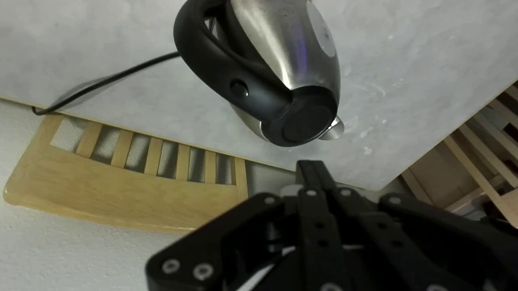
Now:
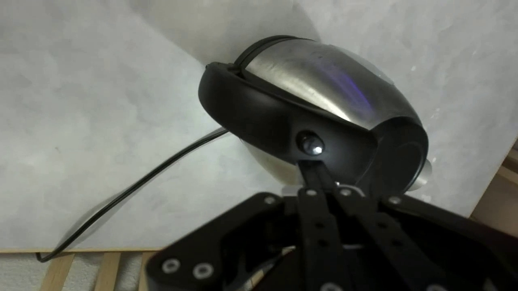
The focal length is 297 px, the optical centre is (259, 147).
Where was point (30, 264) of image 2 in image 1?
[26, 114]
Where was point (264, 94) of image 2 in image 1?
[215, 44]
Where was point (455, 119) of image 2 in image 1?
[414, 91]
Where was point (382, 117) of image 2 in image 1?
[305, 82]
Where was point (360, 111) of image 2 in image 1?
[293, 73]
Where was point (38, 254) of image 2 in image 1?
[33, 108]
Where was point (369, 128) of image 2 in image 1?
[291, 88]
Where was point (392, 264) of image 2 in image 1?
on the gripper
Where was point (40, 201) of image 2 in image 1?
[38, 66]
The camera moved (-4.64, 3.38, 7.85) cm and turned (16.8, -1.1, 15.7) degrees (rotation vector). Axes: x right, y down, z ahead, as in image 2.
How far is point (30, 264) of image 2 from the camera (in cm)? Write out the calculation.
In image 1: (26, 114)
Lens distortion: small
Without the rotation = (26, 114) rotated by (-16.8, 1.1, -15.7) degrees = (37, 267)
Shift in x = 37 - 30 = 7 px, too small to triangulate
Depth ≈ 40.9 cm
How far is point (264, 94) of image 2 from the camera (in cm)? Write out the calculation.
In image 1: (215, 44)
Lens distortion: small
Without the rotation = (215, 44) rotated by (-16.8, 1.1, -15.7) degrees = (209, 148)
Shift in x = 209 - 264 = -55 px
Pixels from centre = 209 - 259 = -50 px
Depth = (focal length · move right - pixels from centre · move ahead) / shift = (297 · (-4.64) - (-50) · 7.85) / (-55) = (-1378.08 - (-392.5)) / (-55) = -985.58 / (-55) = 17.9 cm
